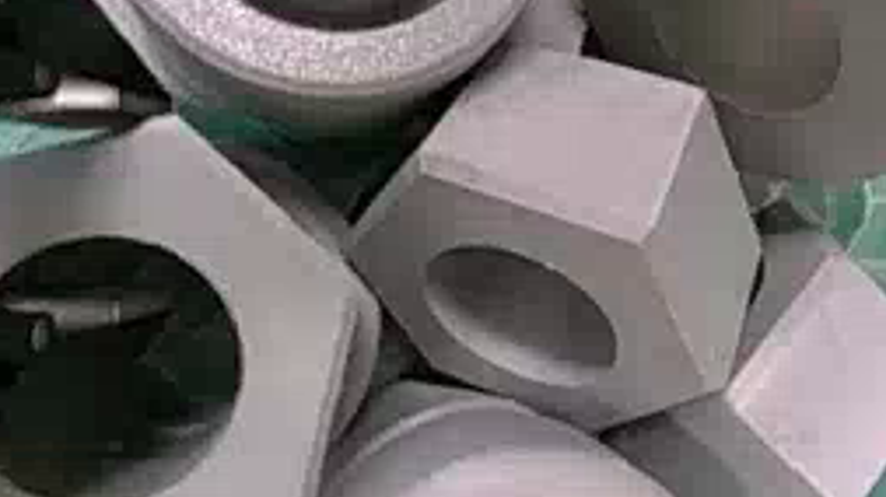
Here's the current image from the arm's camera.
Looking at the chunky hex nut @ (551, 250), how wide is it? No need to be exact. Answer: It's about 85 mm across.
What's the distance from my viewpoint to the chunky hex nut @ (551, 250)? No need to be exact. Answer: Looks like 158 mm.
